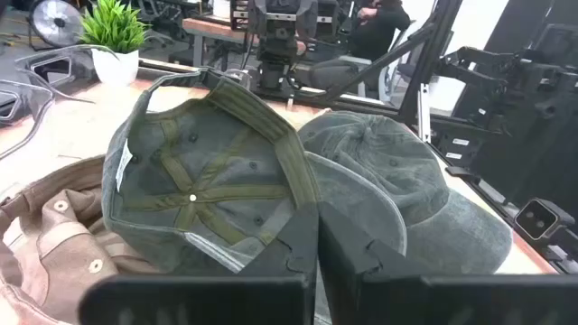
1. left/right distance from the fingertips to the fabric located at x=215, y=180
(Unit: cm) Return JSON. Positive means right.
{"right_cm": -8.9}
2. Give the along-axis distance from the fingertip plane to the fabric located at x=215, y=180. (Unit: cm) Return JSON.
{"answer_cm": 18.1}
